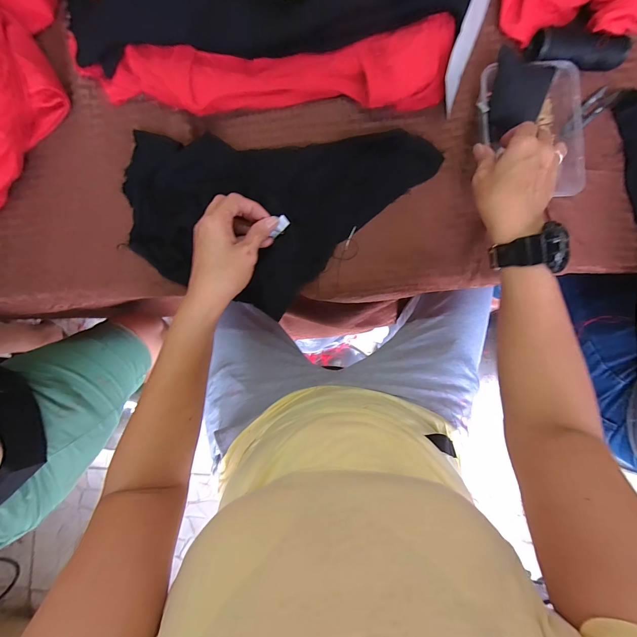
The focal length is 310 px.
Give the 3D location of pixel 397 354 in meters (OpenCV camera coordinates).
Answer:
(0.140, 0.063, 0.550)

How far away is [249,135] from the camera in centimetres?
42.4

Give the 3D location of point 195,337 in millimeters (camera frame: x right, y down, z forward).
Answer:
(-119, 19, 301)

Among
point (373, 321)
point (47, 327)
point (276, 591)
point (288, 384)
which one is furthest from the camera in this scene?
point (47, 327)

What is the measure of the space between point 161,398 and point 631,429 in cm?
67.6

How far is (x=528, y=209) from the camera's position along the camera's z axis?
12.02 inches

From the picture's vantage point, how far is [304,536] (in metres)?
0.232

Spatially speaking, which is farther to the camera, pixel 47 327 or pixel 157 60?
pixel 47 327

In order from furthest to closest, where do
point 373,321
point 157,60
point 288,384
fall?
point 373,321, point 288,384, point 157,60

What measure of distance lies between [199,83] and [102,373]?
0.519 metres

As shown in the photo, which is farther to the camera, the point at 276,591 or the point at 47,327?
the point at 47,327

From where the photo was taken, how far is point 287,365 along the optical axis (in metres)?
0.546

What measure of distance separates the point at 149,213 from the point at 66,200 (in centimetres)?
11.9

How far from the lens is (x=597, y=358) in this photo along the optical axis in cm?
51.9

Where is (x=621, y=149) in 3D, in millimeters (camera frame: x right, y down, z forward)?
(412, -231, 424)

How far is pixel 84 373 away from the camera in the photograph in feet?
1.887

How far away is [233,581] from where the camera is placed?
213 mm

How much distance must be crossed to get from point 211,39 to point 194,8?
0.029 m

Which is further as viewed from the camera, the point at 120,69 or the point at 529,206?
the point at 120,69

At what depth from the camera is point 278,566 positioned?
8.50 inches

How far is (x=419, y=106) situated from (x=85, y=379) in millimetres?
712

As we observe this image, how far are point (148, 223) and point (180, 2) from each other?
0.248 m

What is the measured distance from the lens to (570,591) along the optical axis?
0.211 metres
